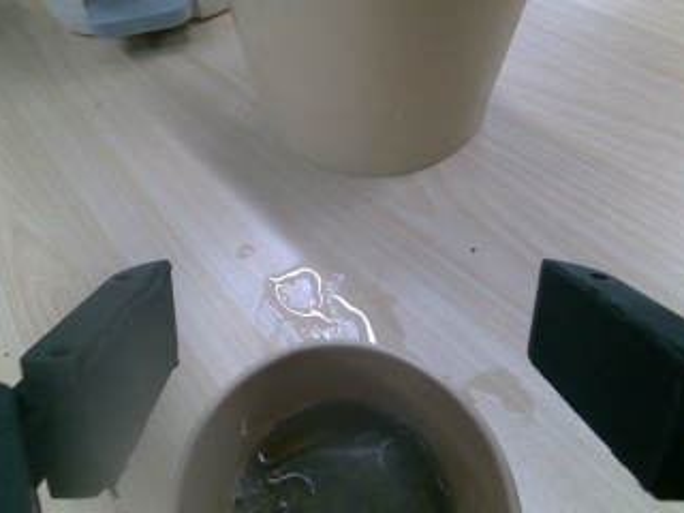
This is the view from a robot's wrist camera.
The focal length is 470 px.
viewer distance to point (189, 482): 4.4 inches
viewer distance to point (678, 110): 10.7 inches
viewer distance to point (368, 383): 5.4 inches
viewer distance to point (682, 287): 8.4 inches
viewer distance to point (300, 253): 8.9 inches
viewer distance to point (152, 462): 7.0 inches
